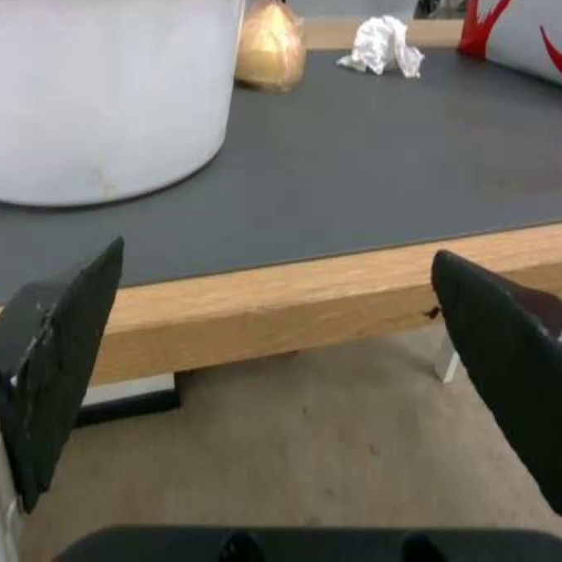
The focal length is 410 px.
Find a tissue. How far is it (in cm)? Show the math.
Position in the image: (382, 49)
Edges: (354, 39), (420, 52)
Span in the image = √((420 − 354)² + (52 − 39)²) = 67 px
Real span ≈ 7.6 cm
Distance from the camera = focal length × real span / span in the image = 410 × 7.6 / 67 = 46.5 cm
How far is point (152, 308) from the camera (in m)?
0.174
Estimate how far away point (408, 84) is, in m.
0.446
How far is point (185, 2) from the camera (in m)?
0.194
